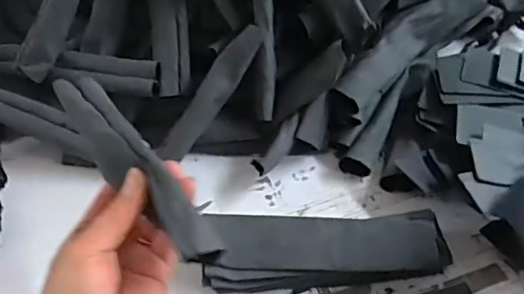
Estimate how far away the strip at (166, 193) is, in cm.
34.0
